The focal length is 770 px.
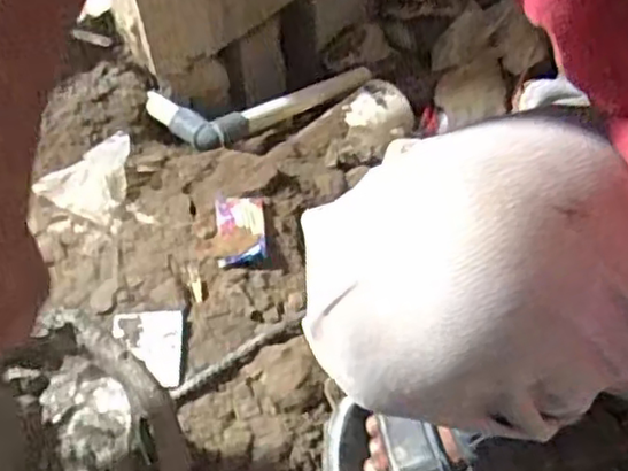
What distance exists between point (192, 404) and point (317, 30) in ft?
1.932

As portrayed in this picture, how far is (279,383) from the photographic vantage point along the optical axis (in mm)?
669

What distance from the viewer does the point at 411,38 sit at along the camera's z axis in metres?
1.110

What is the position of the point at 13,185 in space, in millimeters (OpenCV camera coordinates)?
(-147, -24, 378)

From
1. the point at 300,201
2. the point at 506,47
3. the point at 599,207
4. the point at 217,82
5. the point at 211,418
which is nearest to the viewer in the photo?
the point at 599,207

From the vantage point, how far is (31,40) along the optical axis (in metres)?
0.347

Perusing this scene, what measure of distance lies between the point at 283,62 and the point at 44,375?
0.607 meters

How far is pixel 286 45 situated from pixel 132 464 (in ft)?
2.206

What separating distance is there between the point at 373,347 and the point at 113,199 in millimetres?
558

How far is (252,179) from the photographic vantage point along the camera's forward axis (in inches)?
32.20

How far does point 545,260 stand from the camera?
274 mm

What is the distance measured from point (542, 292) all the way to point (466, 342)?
3.2 centimetres

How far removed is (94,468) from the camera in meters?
0.506

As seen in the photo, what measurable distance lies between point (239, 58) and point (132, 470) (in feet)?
2.024

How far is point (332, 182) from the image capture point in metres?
0.846

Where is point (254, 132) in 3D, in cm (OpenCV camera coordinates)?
(-7.4, -12.7, 95.6)

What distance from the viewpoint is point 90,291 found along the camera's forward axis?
735 mm

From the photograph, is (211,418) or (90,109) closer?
(211,418)

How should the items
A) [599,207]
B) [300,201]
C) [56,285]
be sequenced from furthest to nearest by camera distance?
[300,201], [56,285], [599,207]

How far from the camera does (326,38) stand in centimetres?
108.1

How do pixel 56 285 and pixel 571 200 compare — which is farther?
pixel 56 285

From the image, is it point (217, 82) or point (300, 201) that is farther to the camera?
point (217, 82)

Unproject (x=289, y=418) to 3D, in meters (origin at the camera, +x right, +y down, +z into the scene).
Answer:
(-0.021, 0.158, 0.664)
